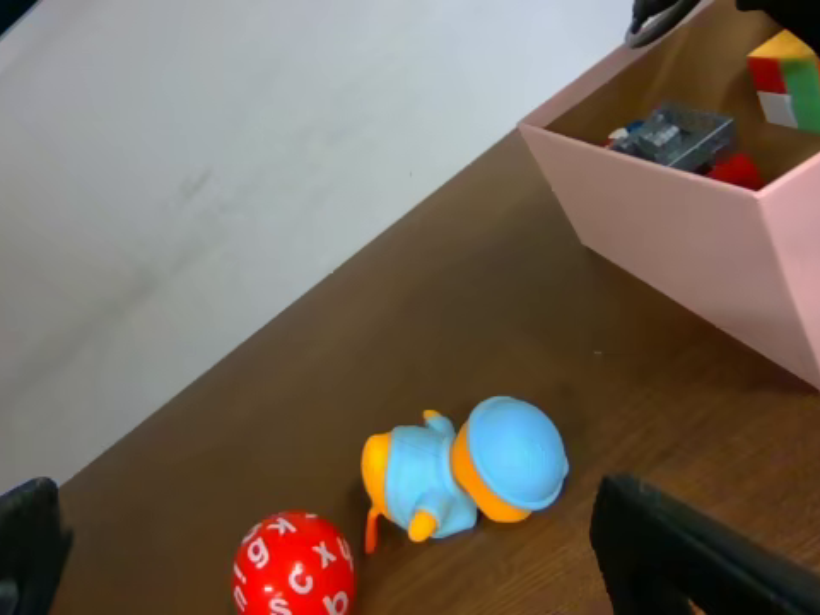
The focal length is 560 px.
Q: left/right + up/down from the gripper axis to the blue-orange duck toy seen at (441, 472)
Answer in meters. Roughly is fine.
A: 0.05 m right; 0.12 m down
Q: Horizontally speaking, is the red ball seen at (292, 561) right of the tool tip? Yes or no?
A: no
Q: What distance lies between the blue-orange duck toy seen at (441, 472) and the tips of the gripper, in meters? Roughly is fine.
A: approx. 0.20 m
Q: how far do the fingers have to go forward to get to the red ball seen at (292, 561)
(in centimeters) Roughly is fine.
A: approx. 11 cm
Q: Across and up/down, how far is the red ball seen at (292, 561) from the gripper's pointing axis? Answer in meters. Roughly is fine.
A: 0.02 m left; 0.15 m down
